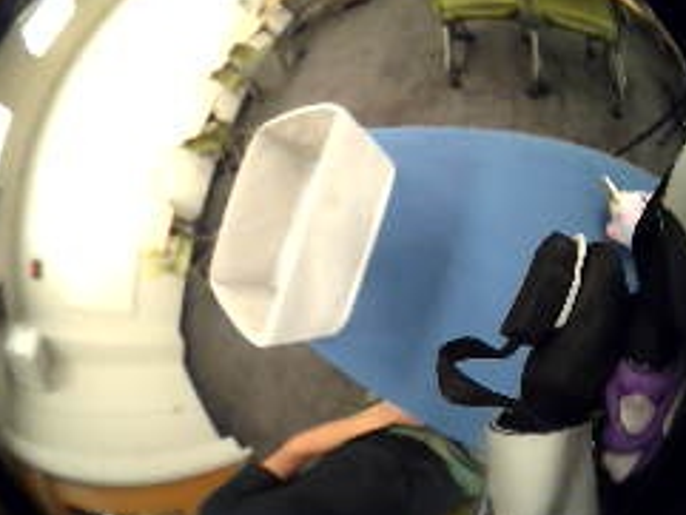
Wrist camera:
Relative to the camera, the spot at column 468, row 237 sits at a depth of 0.288 metres.
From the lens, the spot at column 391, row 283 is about 0.344 metres away.
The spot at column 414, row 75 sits 1.034 metres from the camera.
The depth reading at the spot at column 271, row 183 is 0.421 metres.
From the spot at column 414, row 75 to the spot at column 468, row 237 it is 1.317 metres.
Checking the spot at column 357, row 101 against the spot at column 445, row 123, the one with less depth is the spot at column 445, row 123.
